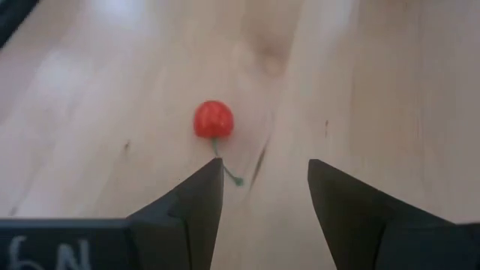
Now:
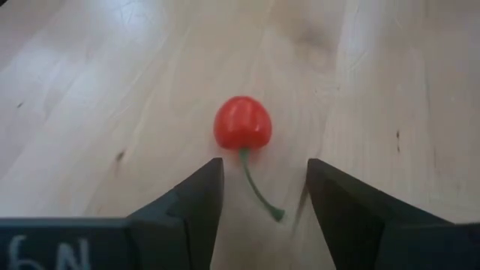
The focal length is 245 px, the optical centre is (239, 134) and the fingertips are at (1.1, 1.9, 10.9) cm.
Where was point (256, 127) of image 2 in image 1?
[221, 123]
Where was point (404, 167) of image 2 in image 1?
[328, 146]
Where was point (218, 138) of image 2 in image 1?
[196, 131]
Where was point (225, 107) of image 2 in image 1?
[200, 109]
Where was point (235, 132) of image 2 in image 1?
[207, 127]
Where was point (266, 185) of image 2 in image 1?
[230, 161]
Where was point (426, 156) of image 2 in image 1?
[344, 138]
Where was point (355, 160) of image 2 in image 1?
[294, 142]
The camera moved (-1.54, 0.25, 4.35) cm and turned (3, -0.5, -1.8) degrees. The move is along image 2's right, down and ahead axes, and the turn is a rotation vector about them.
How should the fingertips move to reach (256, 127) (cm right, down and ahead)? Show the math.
In image 1: (221, 123)
Lens distortion: small
With the camera's turn undone = (221, 123) rotated by (-3, 0.5, 1.8) degrees = (223, 135)
Shift in x = 223 − 256 = -33 px
Pixels from centre = 223 − 239 = -16 px
Depth = (focal length × move right − pixels from centre × move ahead) / shift = (245 × (-1.54) − (-16) × 4.35) / (-33) = (-377.3 − (-69.6)) / (-33) = -307.7 / (-33) = 9.3 cm
Right of the camera = (x − centre x) × depth / focal length = (256 − 239) × 9.3 / 245 = 0.6 cm
Down from the camera = (y − centre y) × depth / focal length = (127 − 134) × 9.3 / 245 = -0.3 cm
Offset = (right, down, depth) − fingertips = (0.6, -0.3, 9.3) − (1.1, 1.9, 10.9) = (-0.5, -2.2, -1.6) cm
Is that point where the fingertips would close? no
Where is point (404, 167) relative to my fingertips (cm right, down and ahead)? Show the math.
In image 1: (328, 146)
Lens distortion: small
With the camera's turn undone = (328, 146) rotated by (-3, 0.5, 1.8) degrees = (330, 162)
Shift in x = 330 − 404 = -74 px
Pixels from centre = 330 − 239 = 91 px
Depth = (focal length × move right − pixels from centre × move ahead) / shift = (245 × (-1.54) − 91 × 4.35) / (-74) = (-377.3 − 395.85) / (-74) = -773.15 / (-74) = 10.4 cm
Right of the camera = (x − centre x) × depth / focal length = (404 − 239) × 10.4 / 245 = 7.0 cm
Down from the camera = (y − centre y) × depth / focal length = (167 − 134) × 10.4 / 245 = 1.4 cm
Offset = (right, down, depth) − fingertips = (7.0, 1.4, 10.4) − (1.1, 1.9, 10.9) = (5.9, -0.5, -0.5) cm
Is that point where the fingertips would close? no
